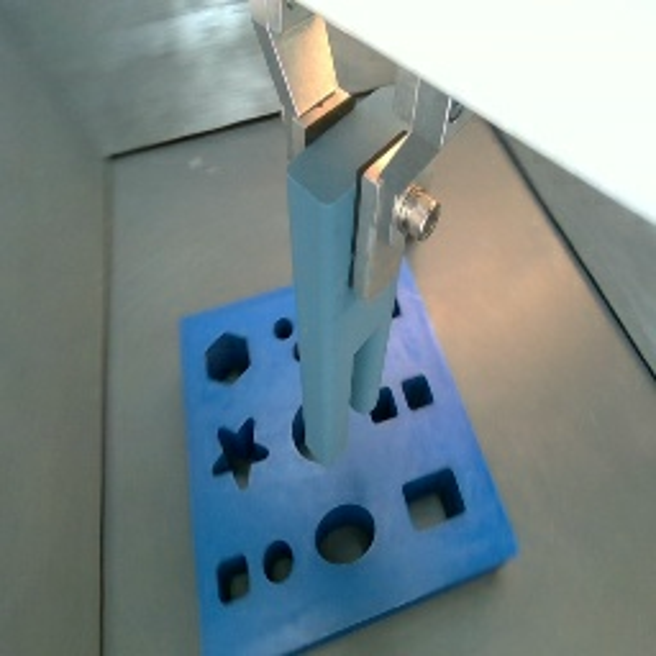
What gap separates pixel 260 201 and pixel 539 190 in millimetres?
357

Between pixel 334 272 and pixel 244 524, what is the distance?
21.8 cm

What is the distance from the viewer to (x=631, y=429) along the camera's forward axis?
0.376 metres

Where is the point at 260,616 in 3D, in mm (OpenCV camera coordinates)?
(-41, 147, 274)

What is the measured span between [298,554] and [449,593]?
0.129 metres

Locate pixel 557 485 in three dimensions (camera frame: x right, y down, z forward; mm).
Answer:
(212, 104, 355)

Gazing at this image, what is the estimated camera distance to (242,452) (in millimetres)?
352

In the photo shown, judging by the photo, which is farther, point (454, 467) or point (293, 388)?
point (293, 388)

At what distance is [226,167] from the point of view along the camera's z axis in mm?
549

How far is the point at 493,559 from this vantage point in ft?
0.935

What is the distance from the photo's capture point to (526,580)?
324 millimetres

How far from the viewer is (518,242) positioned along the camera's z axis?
47.8 centimetres

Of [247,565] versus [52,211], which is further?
[52,211]

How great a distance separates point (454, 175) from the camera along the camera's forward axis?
20.88 inches

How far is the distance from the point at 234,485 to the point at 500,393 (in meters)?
0.262

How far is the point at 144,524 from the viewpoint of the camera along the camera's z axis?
1.148 ft

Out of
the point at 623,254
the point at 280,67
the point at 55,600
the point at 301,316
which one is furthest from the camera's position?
the point at 623,254

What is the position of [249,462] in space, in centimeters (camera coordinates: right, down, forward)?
(-6.3, 8.9, 36.1)

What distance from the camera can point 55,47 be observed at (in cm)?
52.0

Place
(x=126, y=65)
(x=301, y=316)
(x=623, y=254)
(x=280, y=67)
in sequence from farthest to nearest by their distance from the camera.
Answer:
(x=126, y=65), (x=623, y=254), (x=301, y=316), (x=280, y=67)

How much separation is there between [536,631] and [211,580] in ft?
0.821

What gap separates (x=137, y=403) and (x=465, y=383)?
32.8 cm

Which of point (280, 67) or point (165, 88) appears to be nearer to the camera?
point (280, 67)
